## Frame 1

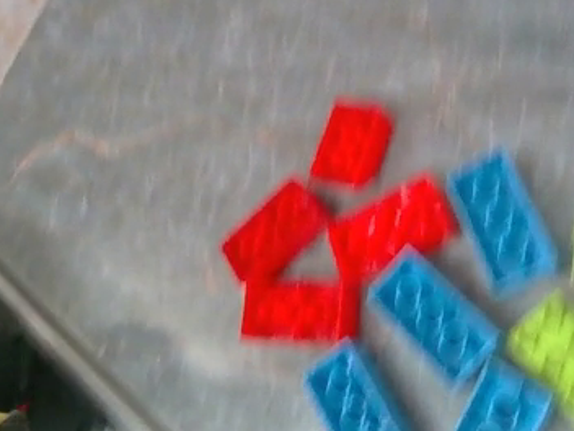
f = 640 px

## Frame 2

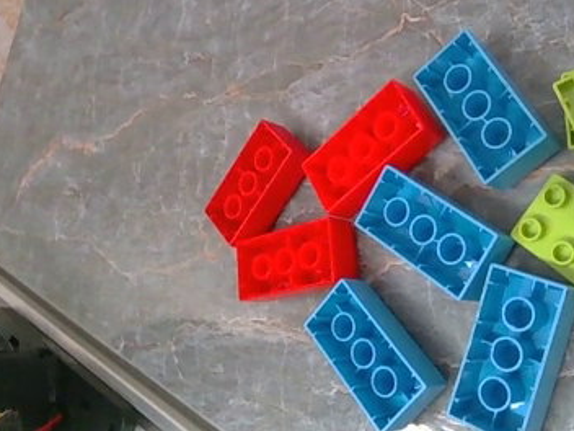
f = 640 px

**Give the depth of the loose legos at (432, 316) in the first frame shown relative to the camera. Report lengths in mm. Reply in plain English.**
The loose legos at (432, 316) in the first frame shown sits 308 mm from the camera.

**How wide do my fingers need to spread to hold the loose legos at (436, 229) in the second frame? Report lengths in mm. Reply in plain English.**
The loose legos at (436, 229) in the second frame has a width of 32 mm.

